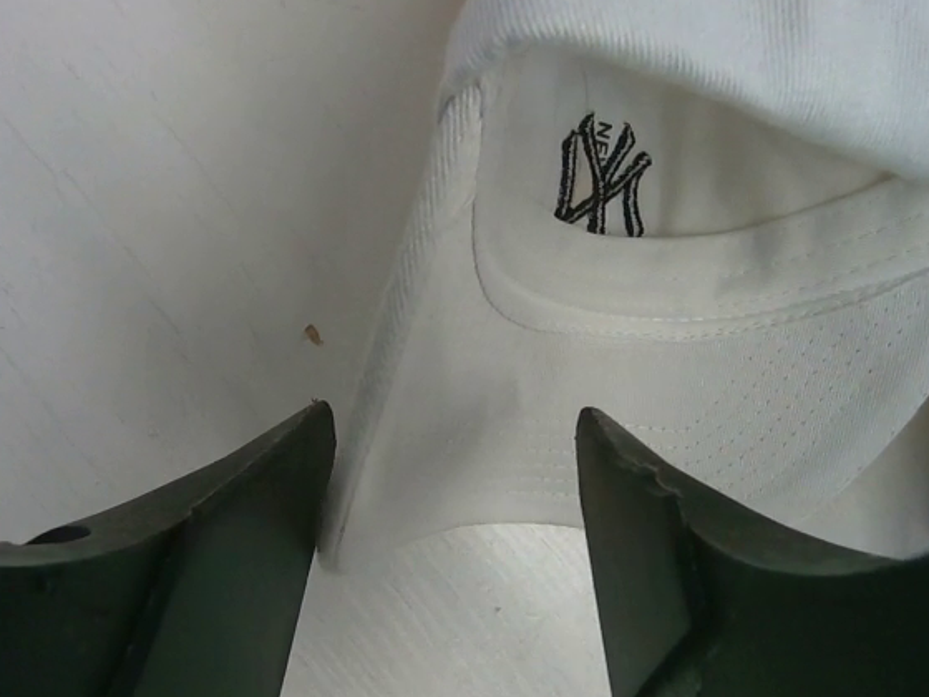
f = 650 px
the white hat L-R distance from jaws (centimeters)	right by 6.7
